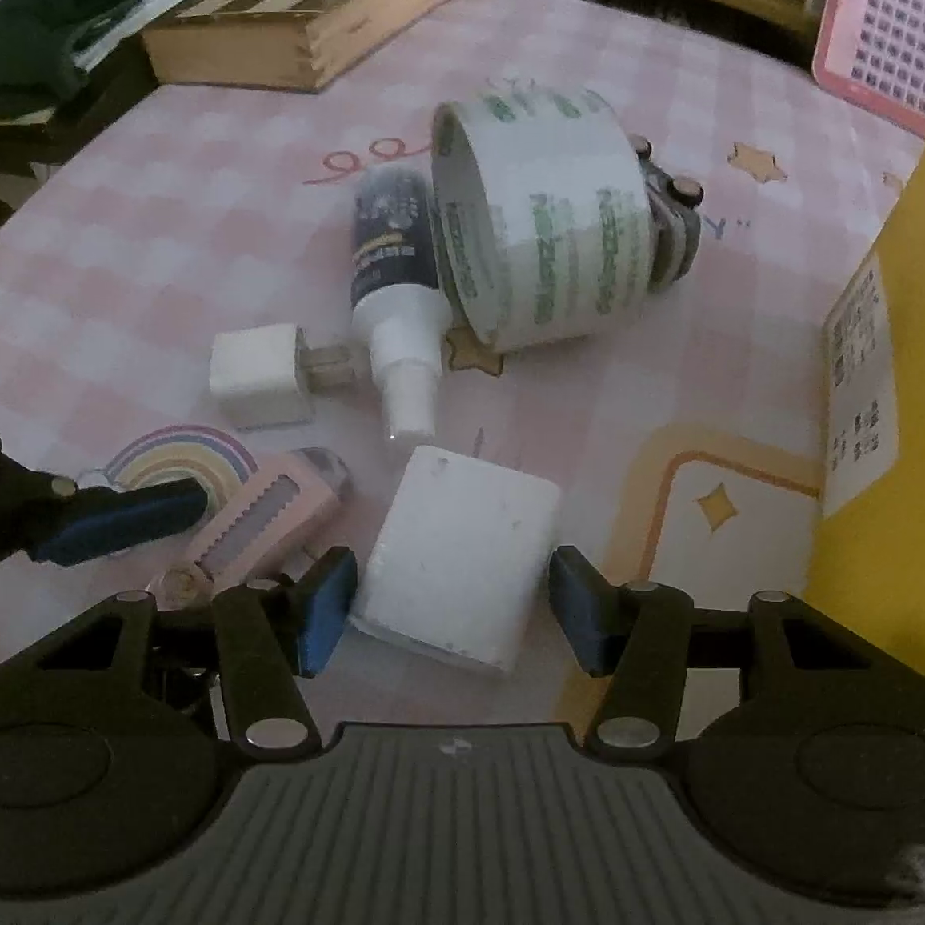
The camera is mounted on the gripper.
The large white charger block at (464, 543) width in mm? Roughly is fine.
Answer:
To fit around the large white charger block at (464, 543), the fingers should spread 38mm.
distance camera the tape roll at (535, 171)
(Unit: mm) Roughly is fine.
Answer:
Measured from the camera, the tape roll at (535, 171) is 144mm away.
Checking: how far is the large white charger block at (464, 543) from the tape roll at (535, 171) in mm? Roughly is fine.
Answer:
Between the large white charger block at (464, 543) and the tape roll at (535, 171), the distance is 94mm.
